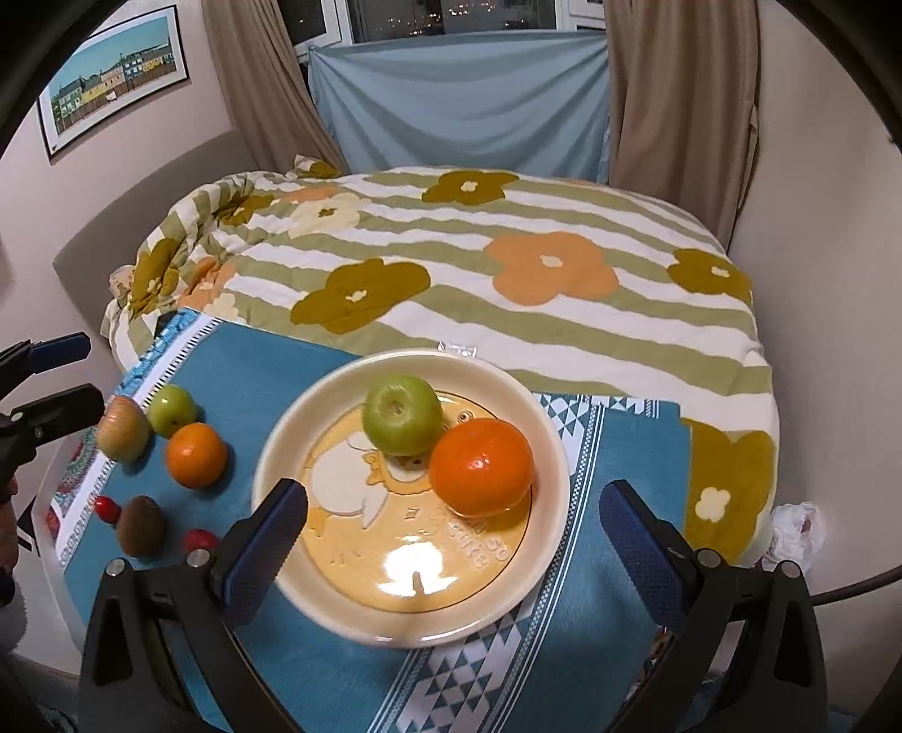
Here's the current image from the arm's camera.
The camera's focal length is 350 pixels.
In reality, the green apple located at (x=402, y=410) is 5.0 cm wide.
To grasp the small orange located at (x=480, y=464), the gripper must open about 5.9 cm.
